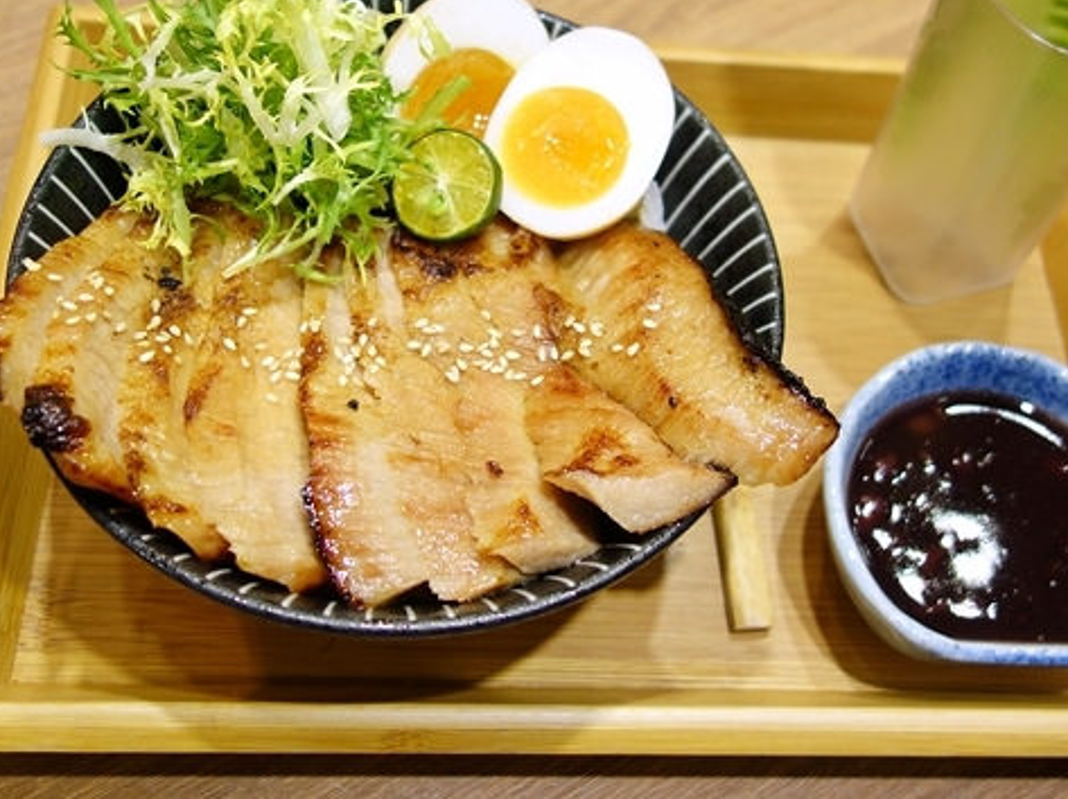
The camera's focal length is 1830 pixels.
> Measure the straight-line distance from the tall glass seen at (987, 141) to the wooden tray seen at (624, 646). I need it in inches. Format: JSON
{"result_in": 6.5}
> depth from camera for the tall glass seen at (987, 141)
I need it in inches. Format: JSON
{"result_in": 19.3}
